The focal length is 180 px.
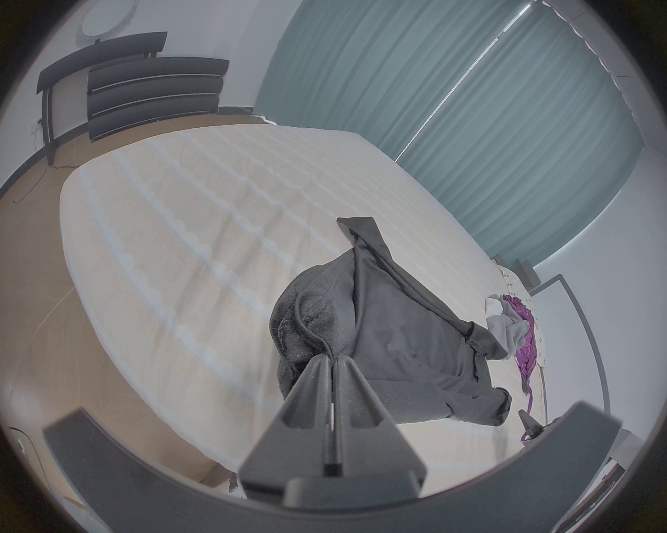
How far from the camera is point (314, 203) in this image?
34.7cm

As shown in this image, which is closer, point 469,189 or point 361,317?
point 361,317

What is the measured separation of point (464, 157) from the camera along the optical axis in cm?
107.5

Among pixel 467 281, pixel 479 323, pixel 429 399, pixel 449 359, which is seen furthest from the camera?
pixel 467 281

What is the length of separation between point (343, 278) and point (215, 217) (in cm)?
20.0

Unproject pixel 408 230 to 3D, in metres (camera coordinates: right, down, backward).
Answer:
(0.221, -0.107, -0.502)

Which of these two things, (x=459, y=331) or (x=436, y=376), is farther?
(x=459, y=331)

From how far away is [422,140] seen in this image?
3.782 feet

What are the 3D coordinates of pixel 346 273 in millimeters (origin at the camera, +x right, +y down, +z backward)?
(20, 10, -255)

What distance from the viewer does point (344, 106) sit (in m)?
1.236

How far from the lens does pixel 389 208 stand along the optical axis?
0.518 metres

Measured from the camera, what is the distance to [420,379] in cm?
22.0

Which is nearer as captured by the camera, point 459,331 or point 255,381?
point 255,381

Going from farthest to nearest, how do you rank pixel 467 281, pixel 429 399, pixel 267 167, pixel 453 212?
pixel 453 212
pixel 467 281
pixel 267 167
pixel 429 399

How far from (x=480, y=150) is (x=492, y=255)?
969 mm

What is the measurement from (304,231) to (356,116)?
1579 mm

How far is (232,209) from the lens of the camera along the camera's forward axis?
24.1cm

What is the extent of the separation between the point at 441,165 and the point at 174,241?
1675mm

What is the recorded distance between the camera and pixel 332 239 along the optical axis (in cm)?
31.2

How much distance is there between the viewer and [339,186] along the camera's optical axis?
1.448ft

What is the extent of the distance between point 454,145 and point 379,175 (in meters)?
0.994

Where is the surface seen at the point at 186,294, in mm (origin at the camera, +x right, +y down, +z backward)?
(-153, 29, -155)

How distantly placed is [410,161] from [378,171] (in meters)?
0.858
